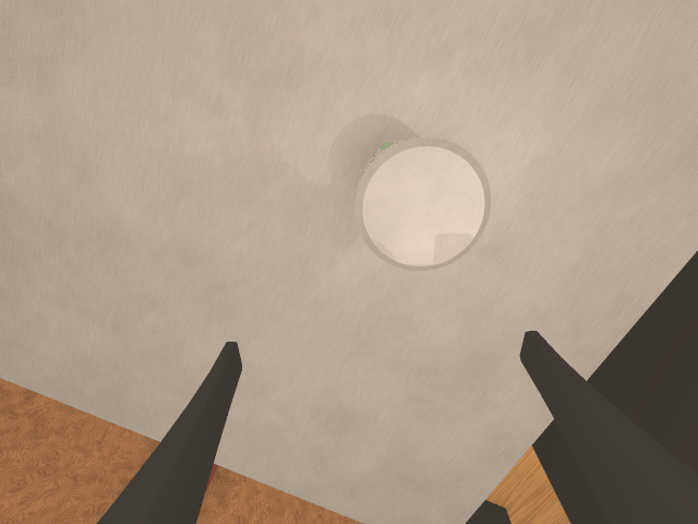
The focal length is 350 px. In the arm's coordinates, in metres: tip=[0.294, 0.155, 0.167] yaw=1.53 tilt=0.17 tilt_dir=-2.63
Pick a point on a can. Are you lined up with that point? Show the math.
Can: at (422, 203)
Spot straight below the gripper: (379, 226)
Gap right in the picture ≈ 0.020 m
Gap up in the picture ≈ 0.039 m
Picture right, in the arm's axes = (cos(yaw), sin(yaw)) = (cos(1.53), sin(1.53)) = (0.041, 0.999)
Picture up, in the arm's axes = (-sin(yaw), cos(yaw)) = (-0.999, 0.041)
Move = gap right · picture right + gap up · picture up = 0.020 · (0.041, 0.999) + 0.039 · (-0.999, 0.041) = (-0.038, 0.022) m
New position = tip + move = (0.294, 0.155) + (-0.038, 0.022) = (0.256, 0.177) m
Distance to move = √((-0.038)² + 0.022²) = 0.044 m
Lined up (within 0.02 m)? 0.044 ≥ 0.02, so no
